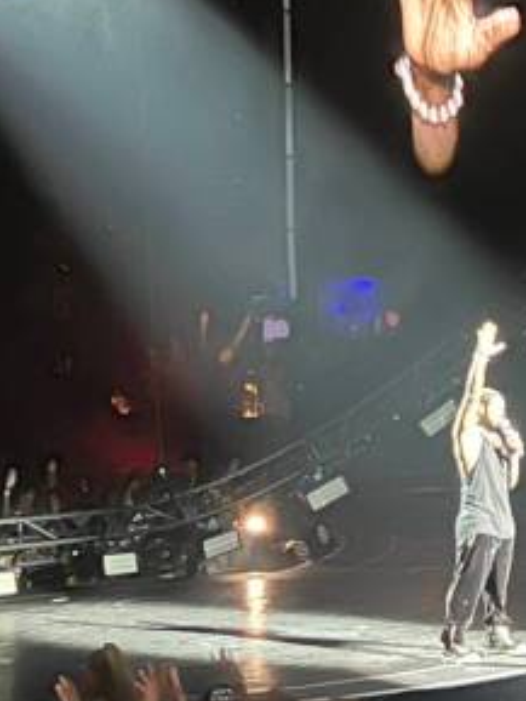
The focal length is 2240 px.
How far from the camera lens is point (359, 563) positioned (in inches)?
628

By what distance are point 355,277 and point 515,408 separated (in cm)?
205

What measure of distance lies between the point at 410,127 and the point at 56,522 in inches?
331

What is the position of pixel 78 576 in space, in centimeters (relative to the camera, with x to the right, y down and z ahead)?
(-123, 150, 1506)

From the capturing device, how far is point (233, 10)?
2071 cm

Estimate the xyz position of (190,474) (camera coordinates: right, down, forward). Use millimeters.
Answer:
(-508, 864, 15762)

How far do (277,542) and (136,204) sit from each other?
17.2 ft

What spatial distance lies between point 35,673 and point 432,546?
18.9ft

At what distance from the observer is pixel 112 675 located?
666cm

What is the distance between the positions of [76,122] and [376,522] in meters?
4.53

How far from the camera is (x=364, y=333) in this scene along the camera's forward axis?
71.9 ft

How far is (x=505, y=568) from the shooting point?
38.2 feet

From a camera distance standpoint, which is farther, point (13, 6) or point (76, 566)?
point (13, 6)

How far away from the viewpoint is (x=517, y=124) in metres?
22.1

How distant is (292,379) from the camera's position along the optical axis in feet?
64.5

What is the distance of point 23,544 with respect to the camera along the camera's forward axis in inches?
579

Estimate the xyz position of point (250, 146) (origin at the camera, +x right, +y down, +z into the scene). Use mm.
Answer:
(-114, -1920, 21141)

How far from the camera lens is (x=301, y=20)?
71.2 feet

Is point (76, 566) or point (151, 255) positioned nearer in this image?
point (76, 566)

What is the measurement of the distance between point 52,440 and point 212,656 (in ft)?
27.4
